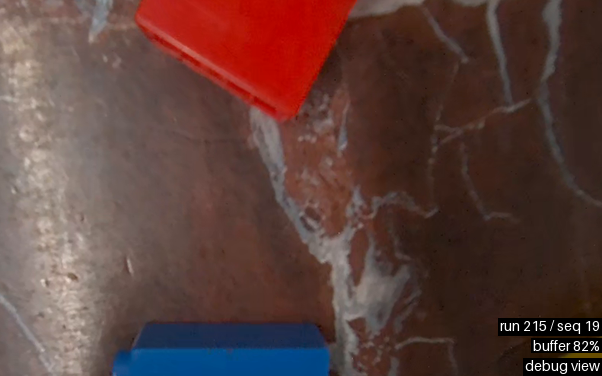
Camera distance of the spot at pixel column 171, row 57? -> 105 millimeters
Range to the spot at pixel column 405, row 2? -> 112 millimeters
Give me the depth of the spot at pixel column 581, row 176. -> 119 millimeters
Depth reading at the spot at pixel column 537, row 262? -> 119 millimeters
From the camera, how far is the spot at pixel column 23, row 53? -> 101 millimeters
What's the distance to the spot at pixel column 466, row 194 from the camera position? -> 116 millimeters
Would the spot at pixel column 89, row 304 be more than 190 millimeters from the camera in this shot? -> No
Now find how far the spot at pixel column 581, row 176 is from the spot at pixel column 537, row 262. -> 18 millimeters
